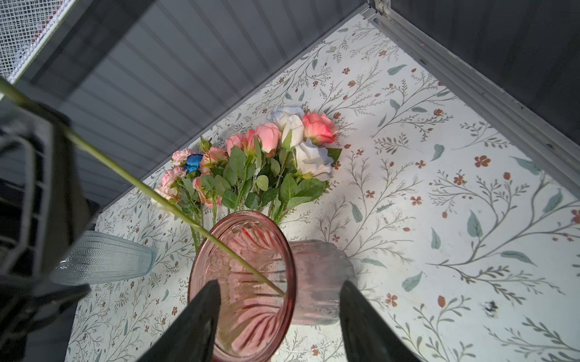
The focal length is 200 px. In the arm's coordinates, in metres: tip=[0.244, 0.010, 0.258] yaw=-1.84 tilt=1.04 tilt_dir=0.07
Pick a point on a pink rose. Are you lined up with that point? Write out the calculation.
Pink rose: at (321, 130)
Spot straight below the gripper: (363, 290)
Error right in the picture ~ -0.018 m
Error up in the picture ~ 0.238 m
Picture right, in the arm's axes = (cos(yaw), sin(yaw)) = (cos(-1.84), sin(-1.84)) = (-0.266, -0.964)
Picture up, in the arm's axes = (-sin(yaw), cos(yaw)) = (0.964, -0.266)
Move = error right * picture right + error up * picture up = -0.018 * (-0.266, -0.964) + 0.238 * (0.964, -0.266) = (0.234, -0.046) m
Target = tip + move = (0.244, 0.010) + (0.234, -0.046) = (0.478, -0.036) m
Length of the move = sqrt(0.234**2 + (-0.046)**2) = 0.238 m
Lined up (within 0.02 m)? 0.238 >= 0.02, so no
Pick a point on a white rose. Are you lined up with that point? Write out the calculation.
White rose: at (313, 160)
Spot straight below the gripper: (363, 290)
Error right in the picture ~ -0.041 m
Error up in the picture ~ 0.189 m
Picture right, in the arm's axes = (cos(yaw), sin(yaw)) = (cos(-1.84), sin(-1.84)) = (-0.266, -0.964)
Picture up, in the arm's axes = (-sin(yaw), cos(yaw)) = (0.964, -0.266)
Move = error right * picture right + error up * picture up = -0.041 * (-0.266, -0.964) + 0.189 * (0.964, -0.266) = (0.193, -0.011) m
Target = tip + move = (0.244, 0.010) + (0.193, -0.011) = (0.437, -0.001) m
Length of the move = sqrt(0.193**2 + (-0.011)**2) = 0.193 m
Lined up (within 0.02 m)? 0.193 >= 0.02, so no
